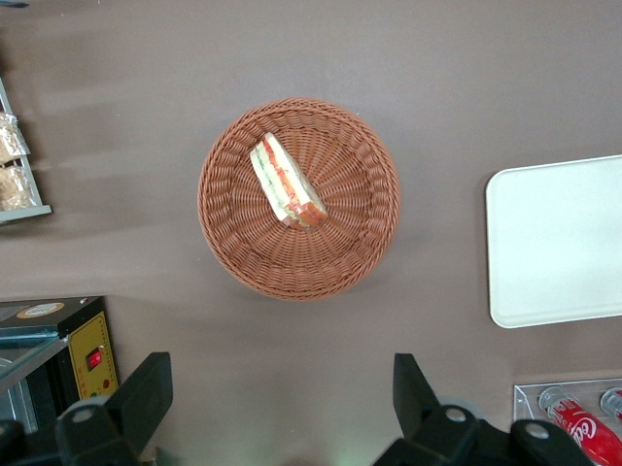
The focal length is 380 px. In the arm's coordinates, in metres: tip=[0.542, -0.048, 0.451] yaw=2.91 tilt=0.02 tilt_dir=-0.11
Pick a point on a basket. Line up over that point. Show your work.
Basket: at (284, 262)
Spot straight below the gripper: (310, 223)
Gap right in the picture ≈ -0.043 m
Gap up in the picture ≈ -0.062 m
Picture right, in the arm's axes = (cos(yaw), sin(yaw)) = (cos(2.91), sin(2.91)) = (-0.973, 0.230)
Picture up, in the arm's axes = (-sin(yaw), cos(yaw)) = (-0.230, -0.973)
Move = gap right * picture right + gap up * picture up = -0.043 * (-0.973, 0.230) + (-0.062) * (-0.230, -0.973) = (0.056, 0.050) m
New position = tip + move = (0.542, -0.048) + (0.056, 0.050) = (0.598, 0.002) m
Length of the move = sqrt(0.056^2 + 0.050^2) = 0.075 m
Lined up before the move (within 0.02 m)? 0.075 >= 0.02, so no
